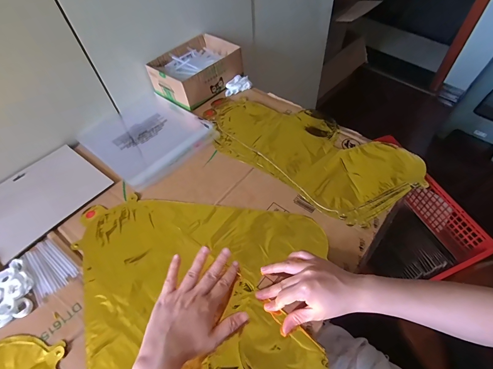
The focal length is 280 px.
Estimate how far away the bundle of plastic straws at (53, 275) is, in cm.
41.3
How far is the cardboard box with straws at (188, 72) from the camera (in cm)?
66.3
